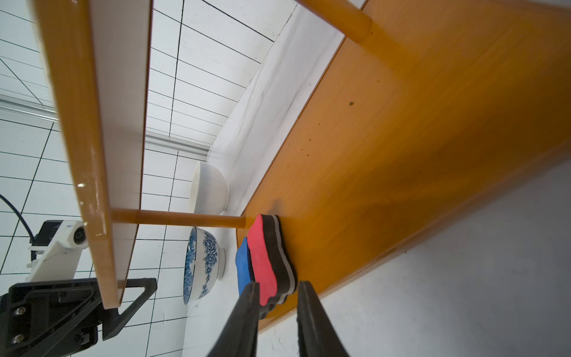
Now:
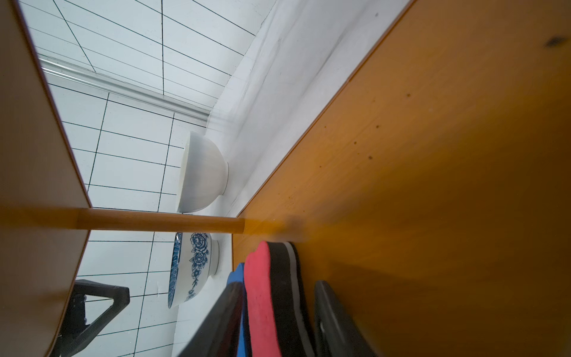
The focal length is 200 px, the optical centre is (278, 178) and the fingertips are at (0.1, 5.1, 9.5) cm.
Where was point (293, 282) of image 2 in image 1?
[277, 233]
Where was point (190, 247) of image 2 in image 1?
[203, 249]
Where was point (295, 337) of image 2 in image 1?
[278, 258]
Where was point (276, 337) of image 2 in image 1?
[269, 264]
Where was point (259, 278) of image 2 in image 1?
[256, 236]
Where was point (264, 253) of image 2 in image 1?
[259, 221]
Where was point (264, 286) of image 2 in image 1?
[260, 238]
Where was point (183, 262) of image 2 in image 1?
[198, 260]
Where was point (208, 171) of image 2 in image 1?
[214, 189]
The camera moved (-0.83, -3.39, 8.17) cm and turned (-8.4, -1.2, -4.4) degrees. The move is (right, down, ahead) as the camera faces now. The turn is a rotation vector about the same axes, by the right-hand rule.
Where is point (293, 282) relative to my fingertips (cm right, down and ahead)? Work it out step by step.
Same point in image 1: (277, 233)
Lens distortion: small
With the camera's turn undone = (277, 233) rotated by (8.4, 1.2, 4.4) degrees = (278, 202)
Disparity in y = 202 - 282 = -80 px
Pixels from centre = 202 - 178 = 24 px
Depth = (focal length * move down - pixels from centre * move ahead) / disparity = (200 * (-3.39) - 24 * 8.17) / (-80) = (-678 - 196.08) / (-80) = -874.08 / (-80) = 10.9 cm
Right of the camera ≈ 0.8 cm
Down from the camera ≈ 5.3 cm
From the fingertips = (right, down, depth) - fingertips = (0.8, 5.3, 10.9) - (0.1, 5.1, 9.5) = (0.7, 0.2, 1.4) cm
Would closing now pinch that exact spot? maybe
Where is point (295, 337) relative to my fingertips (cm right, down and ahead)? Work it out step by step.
Same point in image 1: (278, 258)
Lens distortion: small
With the camera's turn undone = (278, 258) rotated by (8.4, 1.2, 4.4) degrees = (277, 226)
Disparity in y = 226 - 337 = -111 px
Pixels from centre = 226 - 178 = 48 px
Depth = (focal length * move down - pixels from centre * move ahead) / disparity = (200 * (-3.39) - 48 * 8.17) / (-111) = (-678 - 392.16) / (-111) = -1070.16 / (-111) = 9.6 cm
Right of the camera ≈ 0.8 cm
Down from the camera ≈ 7.2 cm
From the fingertips = (right, down, depth) - fingertips = (0.8, 7.2, 9.6) - (0.1, 5.1, 9.5) = (0.7, 2.1, 0.1) cm
Would closing now pinch that exact spot? no
